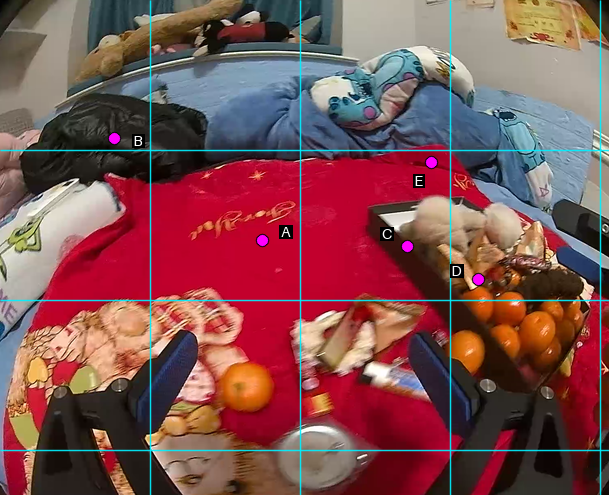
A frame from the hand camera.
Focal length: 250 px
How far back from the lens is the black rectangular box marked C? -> 27.5 cm
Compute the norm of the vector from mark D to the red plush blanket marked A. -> 27.8 cm
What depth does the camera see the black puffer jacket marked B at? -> 46.3 cm
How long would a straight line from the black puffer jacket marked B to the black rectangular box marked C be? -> 69.8 cm
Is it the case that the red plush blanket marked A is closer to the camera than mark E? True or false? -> True
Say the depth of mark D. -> 21.4 cm
